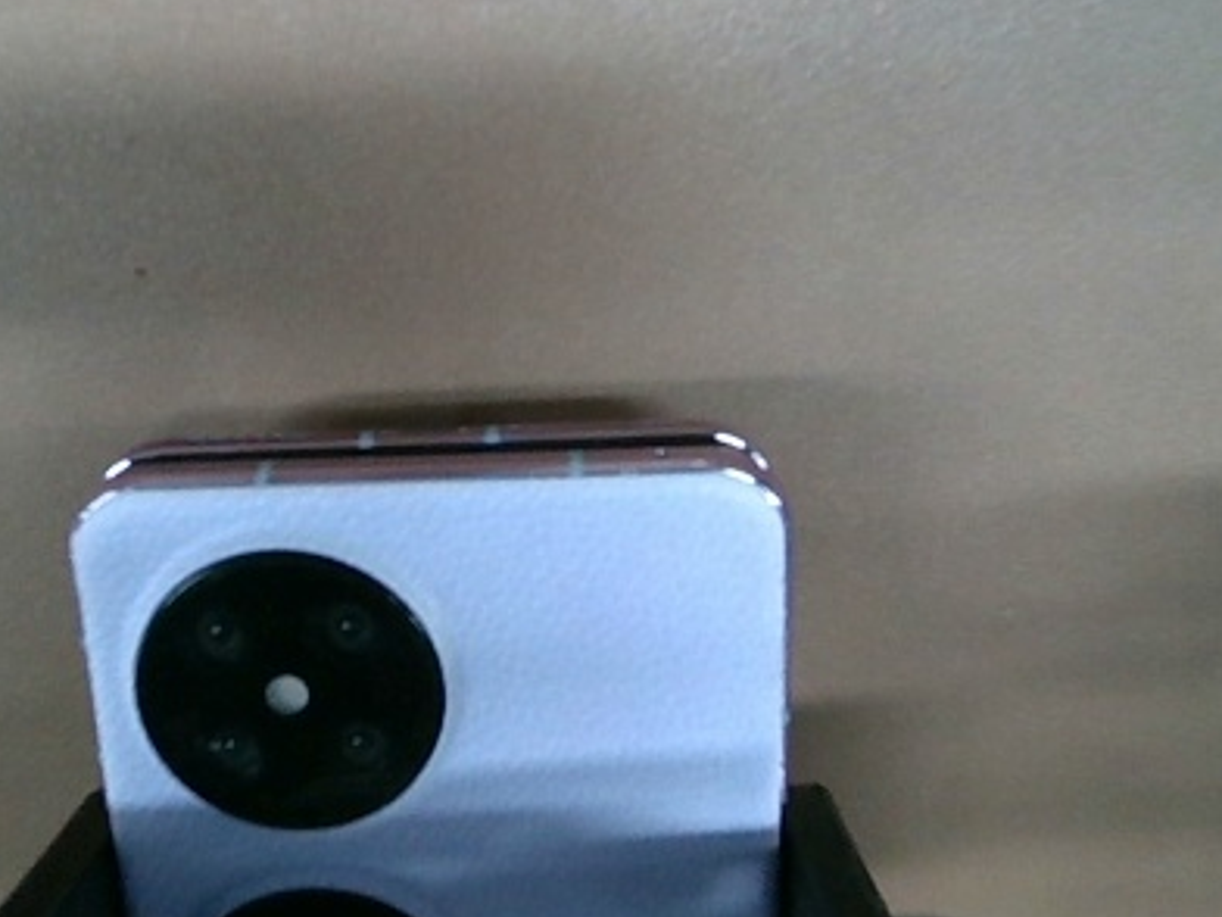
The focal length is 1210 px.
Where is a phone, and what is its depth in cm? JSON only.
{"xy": [441, 693], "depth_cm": 12.0}
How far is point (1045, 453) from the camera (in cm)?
14.7
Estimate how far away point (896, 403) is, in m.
0.146
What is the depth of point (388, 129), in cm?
13.8
